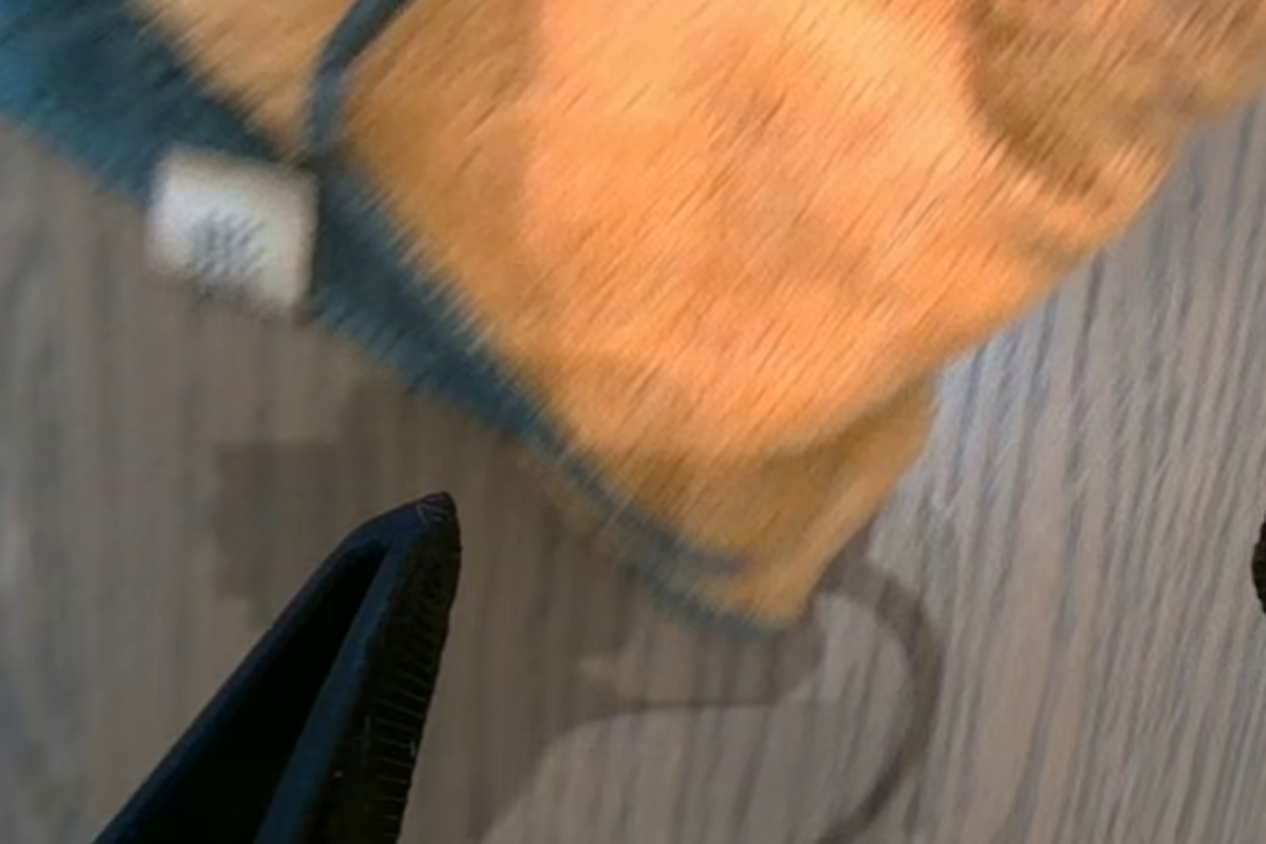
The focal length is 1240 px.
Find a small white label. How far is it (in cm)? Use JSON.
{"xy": [231, 206], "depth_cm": 18.7}
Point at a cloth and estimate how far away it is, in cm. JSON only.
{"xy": [664, 196], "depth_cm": 16.5}
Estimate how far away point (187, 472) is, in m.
0.203
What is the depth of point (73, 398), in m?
0.196
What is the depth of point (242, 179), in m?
0.186
